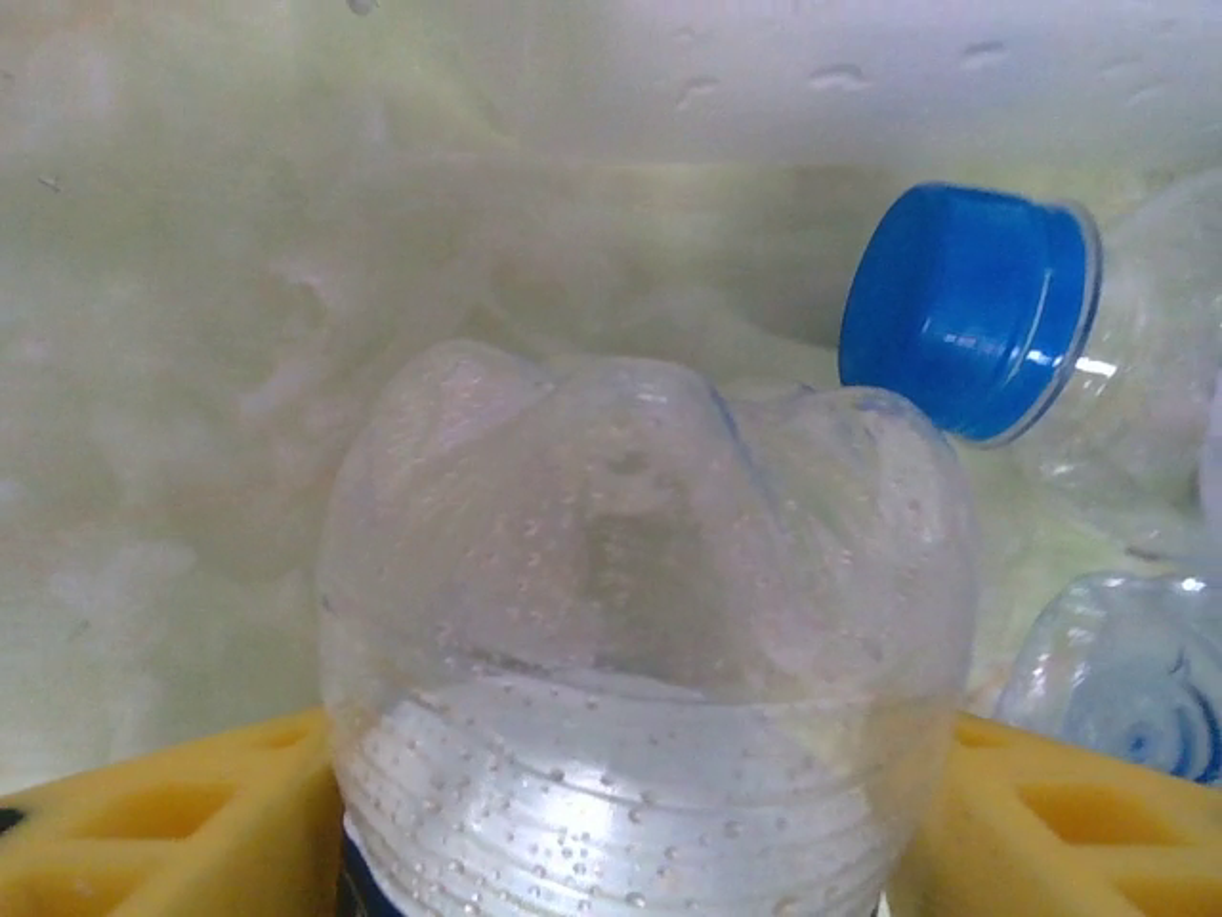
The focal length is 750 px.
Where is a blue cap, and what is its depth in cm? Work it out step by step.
Location: (974, 295)
Opposite edges: (933, 419), (1008, 196)
Size in the image = sqrt((1008 - 933)^2 + (419 - 196)^2) = 235 px
Real size ≈ 2.7 cm
Depth = focal length * real size / size in the image = 750 * 2.7 / 235 = 8.6 cm
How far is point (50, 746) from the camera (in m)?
0.10
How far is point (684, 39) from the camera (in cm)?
11.3
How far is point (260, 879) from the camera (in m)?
0.06
